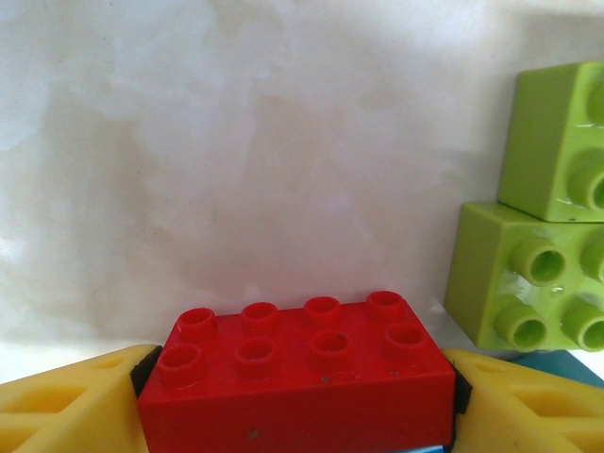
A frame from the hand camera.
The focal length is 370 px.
> What's the depth to the red brick at (302, 368)? Report lengths in inches. Digits only.
3.0
> Find the distance between the spot at (309, 125) and the camera. Report lengths in inches. Digits only.
3.5
> What's the z-distance of the spot at (463, 248) from the camera? Report lengths in inches. Digits only.
3.7
> Between the red brick at (302, 368) and the spot at (463, 248), what's the distance? Report lengths in inches. Digits only.
2.0
> In this picture, how far from the camera is the spot at (159, 21)? Report lengths in inches. Digits only.
3.2
